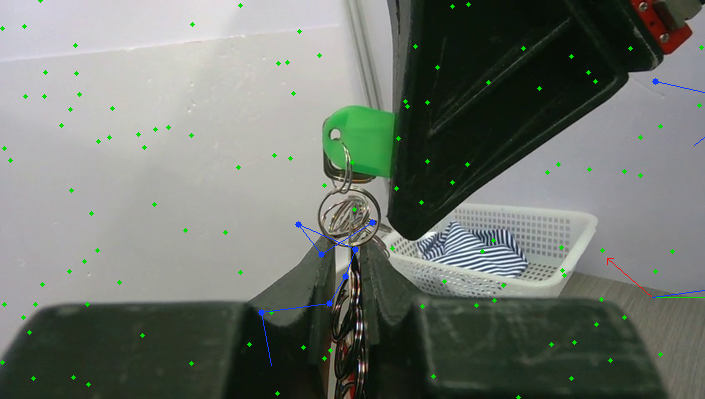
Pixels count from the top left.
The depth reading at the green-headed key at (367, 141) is 119 mm.
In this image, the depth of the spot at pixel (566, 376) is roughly 30 mm.
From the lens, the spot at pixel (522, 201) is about 752 mm away.
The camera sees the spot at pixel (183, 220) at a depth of 696 mm.
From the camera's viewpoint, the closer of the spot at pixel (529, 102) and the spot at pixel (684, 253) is the spot at pixel (529, 102).
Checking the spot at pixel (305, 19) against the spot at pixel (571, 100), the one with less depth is the spot at pixel (571, 100).
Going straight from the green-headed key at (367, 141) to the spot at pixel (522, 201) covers 724 mm.
